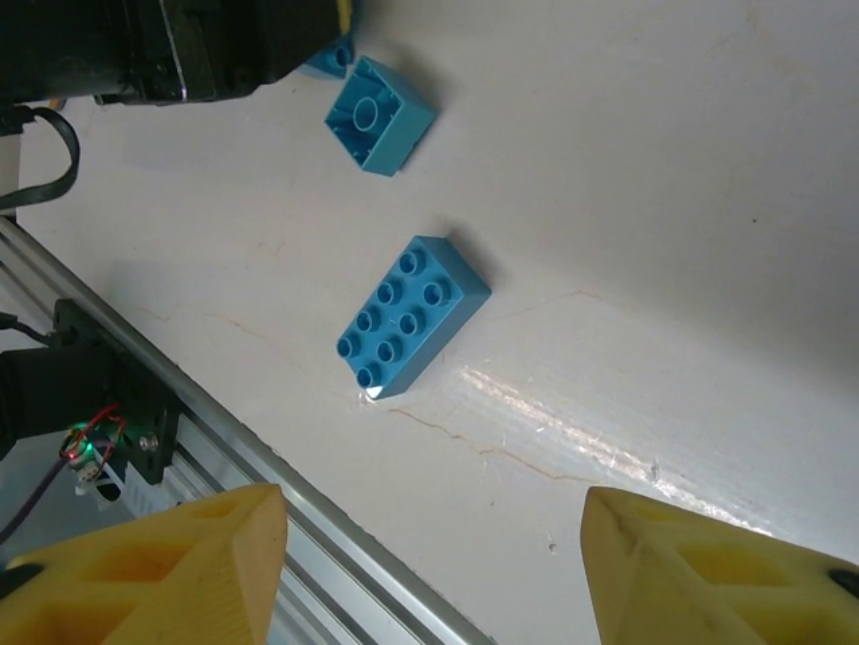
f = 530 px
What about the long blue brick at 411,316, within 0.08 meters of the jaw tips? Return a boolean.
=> false
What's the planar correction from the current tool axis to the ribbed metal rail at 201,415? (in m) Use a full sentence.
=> Move the gripper 0.15 meters to the left and 0.13 meters down.
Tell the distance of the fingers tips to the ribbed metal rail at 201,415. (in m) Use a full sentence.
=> From the end effector fingertips to the ribbed metal rail at 201,415 it is 0.29 meters.
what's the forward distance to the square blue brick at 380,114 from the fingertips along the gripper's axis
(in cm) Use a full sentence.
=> The gripper's remaining advance to be level with the square blue brick at 380,114 is 15 centimeters.
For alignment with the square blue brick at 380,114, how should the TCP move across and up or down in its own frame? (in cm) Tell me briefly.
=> You'd move 2 centimeters to the left and 5 centimeters up.
